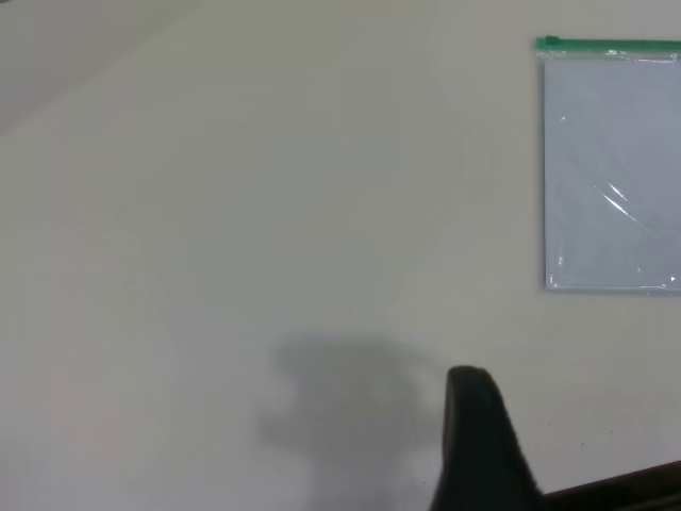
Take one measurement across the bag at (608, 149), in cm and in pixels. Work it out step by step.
Real size ≈ 22.9 cm
Opposite edges: (608, 40), (608, 291)
Size in the image = 291 − 40 = 251 px
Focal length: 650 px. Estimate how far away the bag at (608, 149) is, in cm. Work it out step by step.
Depth = focal length × real size ÷ size in the image = 650 × 22.9 ÷ 251 = 59.3 cm
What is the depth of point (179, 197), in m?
0.611
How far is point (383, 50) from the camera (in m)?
0.614
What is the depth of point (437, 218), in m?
0.593
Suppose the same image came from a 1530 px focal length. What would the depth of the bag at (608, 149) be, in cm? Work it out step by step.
Depth = focal length × real size ÷ size in the image = 1530 × 22.9 ÷ 251 = 139.6 cm
